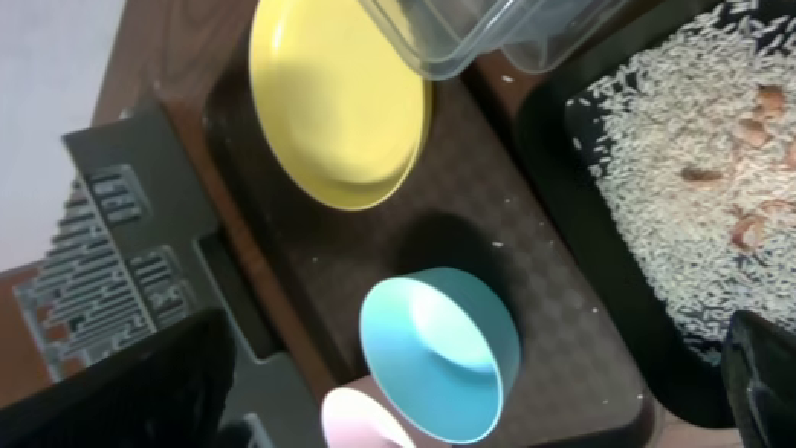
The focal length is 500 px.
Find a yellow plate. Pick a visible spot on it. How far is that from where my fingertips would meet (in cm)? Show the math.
Where the fingertips would meet: pixel (471, 353), depth: about 9.5 cm
Yellow plate: pixel (338, 80), depth: about 37.5 cm
Forward = object depth - fingertip depth = 37.5 - 9.5 = 28.0 cm
Right of the fingertips: about -10.1 cm
Down from the fingertips: about -10.3 cm
Distance = sqrt(forward^2 + right^2 + down^2) = sqrt(28.0^2 + (-10.1)^2 + (-10.3)^2) = 31.5 cm
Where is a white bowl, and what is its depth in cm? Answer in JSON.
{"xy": [362, 424], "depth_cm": 44.4}
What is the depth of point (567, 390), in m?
0.326
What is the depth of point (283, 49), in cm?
39.7
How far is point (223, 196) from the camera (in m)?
0.526
